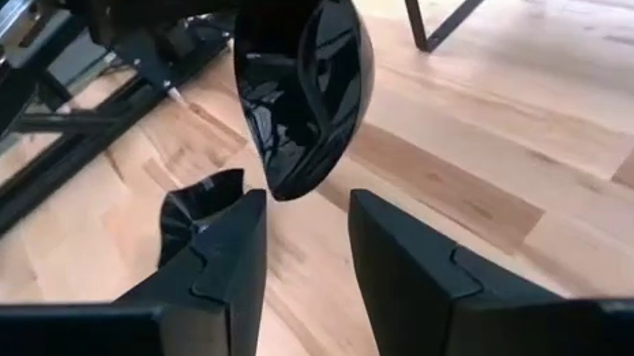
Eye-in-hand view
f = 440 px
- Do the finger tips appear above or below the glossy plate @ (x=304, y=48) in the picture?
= below
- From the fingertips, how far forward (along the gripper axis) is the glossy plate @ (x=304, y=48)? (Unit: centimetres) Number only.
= 7.2
